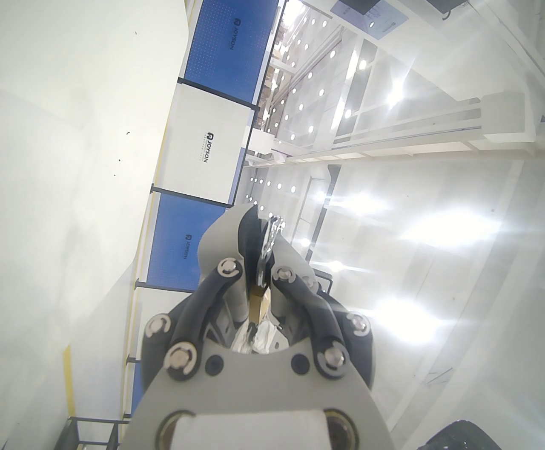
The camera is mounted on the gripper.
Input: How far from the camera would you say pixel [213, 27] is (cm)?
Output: 240.1 cm or so.
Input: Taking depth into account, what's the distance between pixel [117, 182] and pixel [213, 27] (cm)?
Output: The distance is about 319.8 cm.
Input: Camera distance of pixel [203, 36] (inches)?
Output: 95.1 in, roughly.
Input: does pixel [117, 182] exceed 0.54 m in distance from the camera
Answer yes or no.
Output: No.
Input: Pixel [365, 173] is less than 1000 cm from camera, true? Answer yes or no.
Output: Yes.
